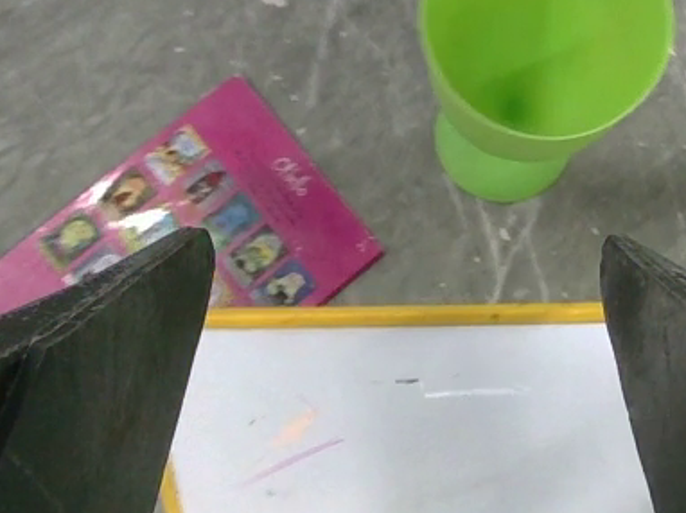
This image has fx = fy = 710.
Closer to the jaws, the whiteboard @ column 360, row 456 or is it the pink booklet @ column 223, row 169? the whiteboard
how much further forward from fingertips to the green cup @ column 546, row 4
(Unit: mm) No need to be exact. around 155 mm
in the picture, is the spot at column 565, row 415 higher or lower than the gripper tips lower
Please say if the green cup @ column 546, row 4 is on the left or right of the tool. right
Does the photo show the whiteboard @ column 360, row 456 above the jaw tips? no
